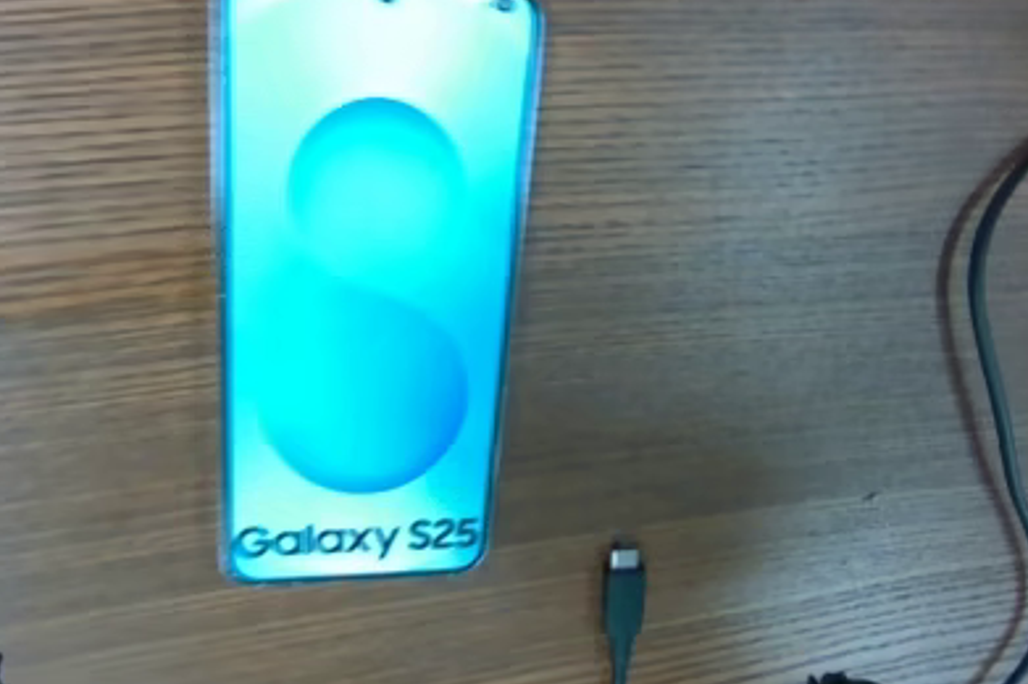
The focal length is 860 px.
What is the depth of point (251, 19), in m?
0.176
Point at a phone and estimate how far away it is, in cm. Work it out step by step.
Pixel: (377, 80)
Opposite edges: (222, 269), (514, 269)
Size in pixels = 514 - 222 = 292 px
Actual size ≈ 6.8 cm
Distance = focal length * actual size / size in pixels = 860 * 6.8 / 292 = 20.0 cm
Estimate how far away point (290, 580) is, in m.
0.225
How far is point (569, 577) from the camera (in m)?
0.253
